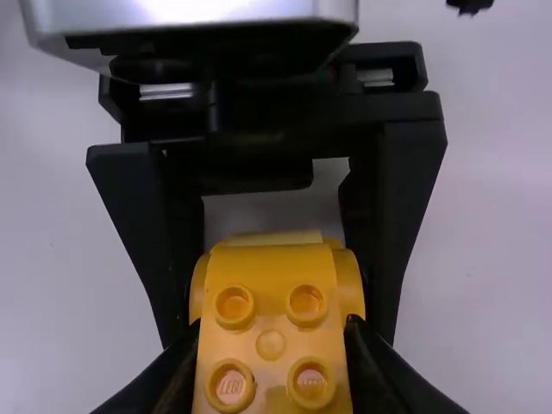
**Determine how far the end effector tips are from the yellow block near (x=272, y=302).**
Approximately 18 mm.

